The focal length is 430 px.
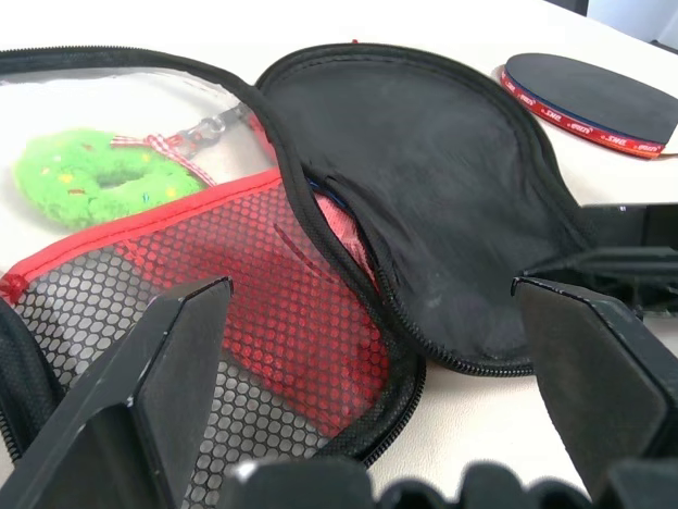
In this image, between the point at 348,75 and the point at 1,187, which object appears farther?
the point at 348,75

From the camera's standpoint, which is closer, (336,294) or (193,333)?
(193,333)

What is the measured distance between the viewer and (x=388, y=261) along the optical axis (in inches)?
6.94

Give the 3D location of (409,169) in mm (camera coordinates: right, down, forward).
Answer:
(39, -47, 236)

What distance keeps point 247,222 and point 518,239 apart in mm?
135

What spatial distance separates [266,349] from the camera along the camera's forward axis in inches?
6.06

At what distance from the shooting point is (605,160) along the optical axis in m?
0.312

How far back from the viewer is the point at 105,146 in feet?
0.665

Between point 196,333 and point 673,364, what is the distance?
77 millimetres

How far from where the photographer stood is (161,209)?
7.05 inches

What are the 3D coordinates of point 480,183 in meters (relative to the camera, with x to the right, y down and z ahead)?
(0.080, -0.040, 0.240)

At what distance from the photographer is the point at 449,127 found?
0.877 feet

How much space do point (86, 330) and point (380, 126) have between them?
0.192 meters

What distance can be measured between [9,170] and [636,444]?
0.784ft

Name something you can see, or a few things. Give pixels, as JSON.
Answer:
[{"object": "green fluffy ring", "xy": [100, 177]}]

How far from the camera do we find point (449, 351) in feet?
0.510

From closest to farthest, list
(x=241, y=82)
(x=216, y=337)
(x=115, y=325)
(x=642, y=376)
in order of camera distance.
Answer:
1. (x=642, y=376)
2. (x=216, y=337)
3. (x=115, y=325)
4. (x=241, y=82)

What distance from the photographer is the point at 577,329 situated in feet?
0.253
